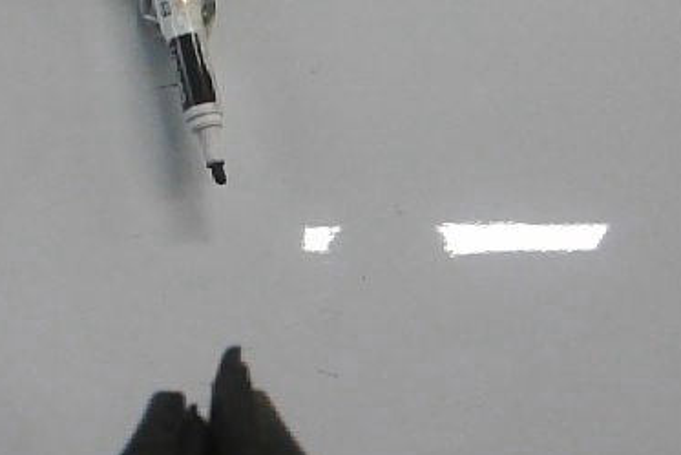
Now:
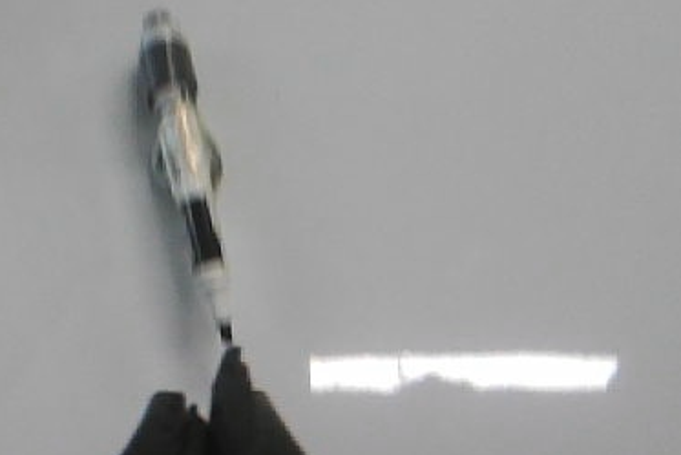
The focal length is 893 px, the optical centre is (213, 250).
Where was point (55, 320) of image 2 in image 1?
[40, 170]
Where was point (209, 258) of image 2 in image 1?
[199, 103]
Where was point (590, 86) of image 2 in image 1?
out of view
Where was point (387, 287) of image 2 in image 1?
[386, 138]
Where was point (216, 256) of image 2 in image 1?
[209, 100]
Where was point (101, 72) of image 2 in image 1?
out of view
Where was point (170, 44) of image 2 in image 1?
out of view
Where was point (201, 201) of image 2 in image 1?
[192, 43]
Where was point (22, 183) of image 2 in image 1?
[3, 25]
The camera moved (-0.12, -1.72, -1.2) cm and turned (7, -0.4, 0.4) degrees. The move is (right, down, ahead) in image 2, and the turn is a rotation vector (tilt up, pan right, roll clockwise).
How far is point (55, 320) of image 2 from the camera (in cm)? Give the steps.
Same point in image 1: (40, 170)
Lens distortion: small
Corrected for the turn = (40, 170) rotated by (-7, 0.4, -0.4) degrees = (47, 281)
Shift in y = 281 − 320 = -39 px
Pixels from centre = 281 − 250 = 31 px
Depth = (focal length × move down − pixels from centre × move ahead) / shift = (893 × (-1.72) − 31 × (-1.2)) / (-39) = (-1535.96 − (-37.2)) / (-39) = -1498.76 / (-39) = 38.4 cm
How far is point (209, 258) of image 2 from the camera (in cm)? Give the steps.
Same point in image 1: (199, 103)
Lens distortion: small
Corrected for the turn = (199, 103) rotated by (-7, 0.4, -0.4) degrees = (205, 213)
Shift in y = 213 − 258 = -45 px
Pixels from centre = 213 − 250 = -37 px
Depth = (focal length × move down − pixels from centre × move ahead) / shift = (893 × (-1.72) − (-37) × (-1.2)) / (-45) = (-1535.96 − 44.4) / (-45) = -1580.36 / (-45) = 35.1 cm
